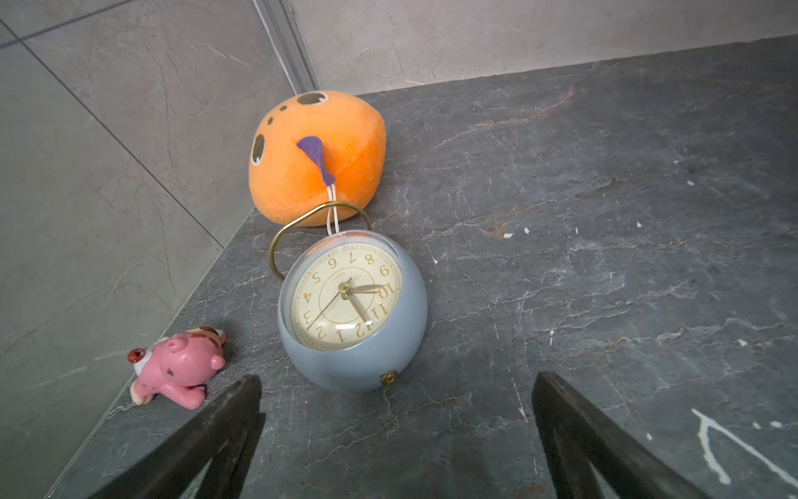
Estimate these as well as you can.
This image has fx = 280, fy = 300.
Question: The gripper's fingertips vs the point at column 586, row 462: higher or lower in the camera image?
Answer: In the camera image, the gripper's fingertips appear higher than the point at column 586, row 462.

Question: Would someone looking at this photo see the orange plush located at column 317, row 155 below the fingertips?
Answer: No.

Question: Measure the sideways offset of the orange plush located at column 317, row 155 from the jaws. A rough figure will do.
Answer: Lining my fingers up with the orange plush located at column 317, row 155 takes a sideways move of 5 centimetres to the left.

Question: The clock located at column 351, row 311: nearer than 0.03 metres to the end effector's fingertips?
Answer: no

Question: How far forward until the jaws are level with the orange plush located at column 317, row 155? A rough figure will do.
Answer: Ignoring sideways offset, the orange plush located at column 317, row 155 is ahead of the fingertips along the approach axis by 13 centimetres.

